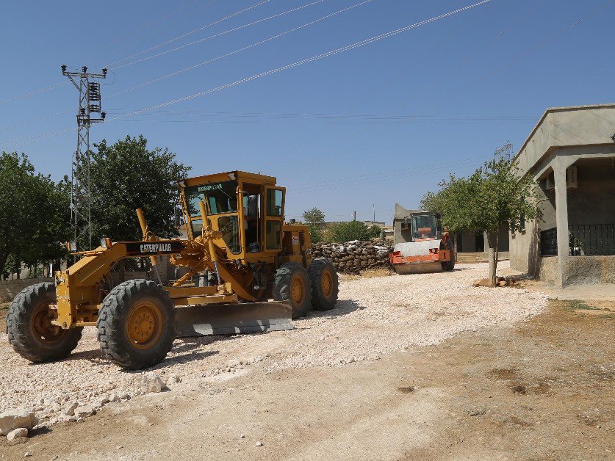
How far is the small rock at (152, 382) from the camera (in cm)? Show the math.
Opposite edges: (139, 385), (165, 385)
Real size ≈ 27.9 cm
Size in pixels = 165 − 139 = 26 px
Focal length ≈ 540 px
Depth = focal length × real size ÷ size in pixels = 540 × 27.9 ÷ 26 = 579.5 cm
